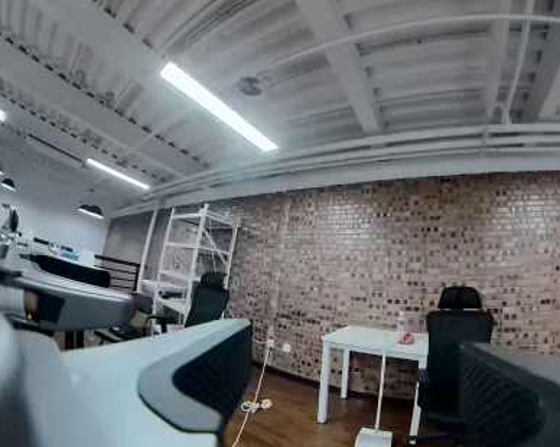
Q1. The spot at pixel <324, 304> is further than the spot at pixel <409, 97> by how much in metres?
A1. Approximately 0.60 meters.

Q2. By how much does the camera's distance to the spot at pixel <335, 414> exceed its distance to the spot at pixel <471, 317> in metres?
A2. Approximately 0.39 meters.

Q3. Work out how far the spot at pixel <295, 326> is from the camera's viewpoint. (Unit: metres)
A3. Approximately 2.34 meters.

